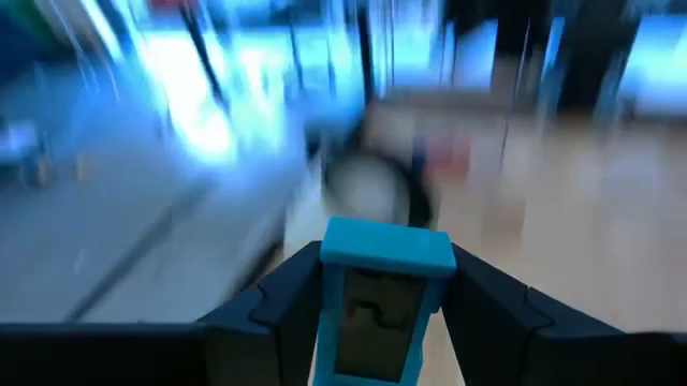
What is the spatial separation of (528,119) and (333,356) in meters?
0.67

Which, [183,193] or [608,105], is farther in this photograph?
[183,193]

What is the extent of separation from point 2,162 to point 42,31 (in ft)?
5.79

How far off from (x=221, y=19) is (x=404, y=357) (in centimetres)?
244.8

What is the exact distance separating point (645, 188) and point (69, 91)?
448.6cm

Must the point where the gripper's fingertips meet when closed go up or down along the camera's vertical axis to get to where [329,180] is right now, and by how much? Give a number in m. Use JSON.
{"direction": "up", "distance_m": 0.033}

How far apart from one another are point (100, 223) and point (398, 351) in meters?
2.33

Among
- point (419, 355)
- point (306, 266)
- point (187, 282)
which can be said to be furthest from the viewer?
point (187, 282)

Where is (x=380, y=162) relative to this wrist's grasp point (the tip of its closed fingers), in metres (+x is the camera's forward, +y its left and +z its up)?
(0.206, -0.020, 0.050)

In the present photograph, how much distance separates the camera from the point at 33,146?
2.51 metres

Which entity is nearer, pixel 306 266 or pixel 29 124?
pixel 306 266

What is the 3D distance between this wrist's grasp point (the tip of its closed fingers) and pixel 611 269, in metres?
0.42

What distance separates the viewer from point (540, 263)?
418mm

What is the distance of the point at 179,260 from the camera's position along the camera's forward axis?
1.67m

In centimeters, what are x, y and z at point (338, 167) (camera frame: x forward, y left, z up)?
(29.9, 0.7, 2.5)

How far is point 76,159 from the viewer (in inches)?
100.52

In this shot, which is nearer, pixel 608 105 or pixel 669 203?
pixel 669 203

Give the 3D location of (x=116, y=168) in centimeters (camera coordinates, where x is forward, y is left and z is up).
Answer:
(239.2, 159.9, 19.2)

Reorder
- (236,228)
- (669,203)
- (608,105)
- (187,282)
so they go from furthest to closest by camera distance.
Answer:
(236,228) > (187,282) > (608,105) > (669,203)

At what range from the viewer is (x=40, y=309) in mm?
1533

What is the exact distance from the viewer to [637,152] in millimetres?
551

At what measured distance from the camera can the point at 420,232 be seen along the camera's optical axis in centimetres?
9.8

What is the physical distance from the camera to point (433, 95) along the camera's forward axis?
76.3 cm

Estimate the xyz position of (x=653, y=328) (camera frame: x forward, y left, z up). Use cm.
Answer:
(34.2, -30.5, -13.2)

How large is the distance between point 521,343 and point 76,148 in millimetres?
3389

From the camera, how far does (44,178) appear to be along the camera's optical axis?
2393 millimetres

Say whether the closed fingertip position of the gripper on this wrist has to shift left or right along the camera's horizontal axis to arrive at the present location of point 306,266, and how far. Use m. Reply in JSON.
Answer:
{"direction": "left", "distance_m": 0.020}
